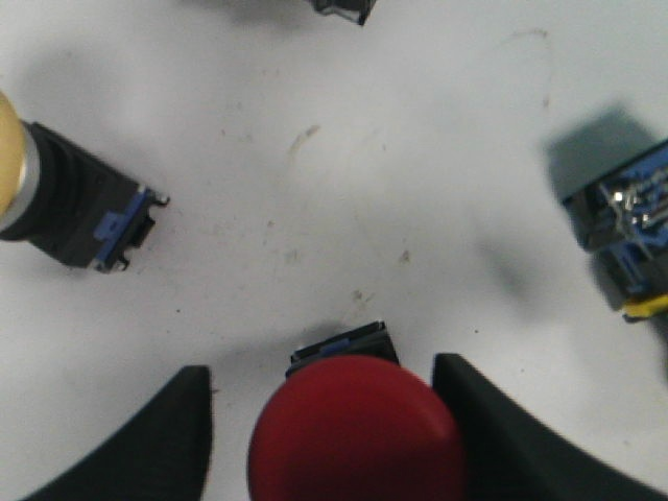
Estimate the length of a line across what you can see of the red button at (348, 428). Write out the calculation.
True size ≈ 3.7 cm
Endpoints: (256, 428), (456, 428)
Apparent size = 456 − 256 = 200 px
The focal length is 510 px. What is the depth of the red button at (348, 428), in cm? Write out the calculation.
Distance from the camera = focal length × true size ÷ apparent size = 510 × 3.7 ÷ 200 = 9.4 cm
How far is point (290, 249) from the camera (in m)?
0.178
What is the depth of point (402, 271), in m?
0.174
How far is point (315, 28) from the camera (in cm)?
18.4
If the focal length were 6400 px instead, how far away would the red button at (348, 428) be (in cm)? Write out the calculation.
Distance from the camera = focal length × true size ÷ apparent size = 6400 × 3.7 ÷ 200 = 118.4 cm
